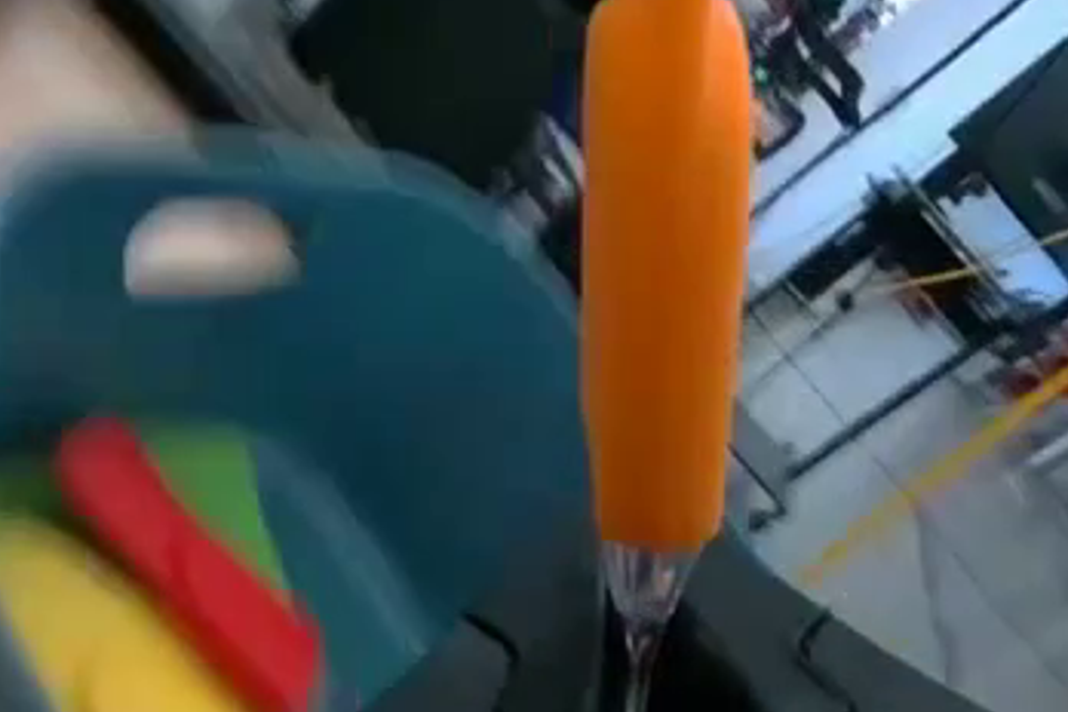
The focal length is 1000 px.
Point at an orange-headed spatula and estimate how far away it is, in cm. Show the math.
Position in the image: (664, 142)
Opposite edges: (584, 356), (735, 356)
Apparent size = 735 - 584 = 151 px
Physical size ≈ 1.1 cm
Depth = focal length · physical size / apparent size = 1000 · 1.1 / 151 = 7.3 cm
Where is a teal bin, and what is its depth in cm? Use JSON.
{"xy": [26, 293], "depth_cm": 14.8}
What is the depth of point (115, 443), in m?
0.186
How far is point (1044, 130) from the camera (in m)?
2.450
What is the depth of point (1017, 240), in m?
2.611
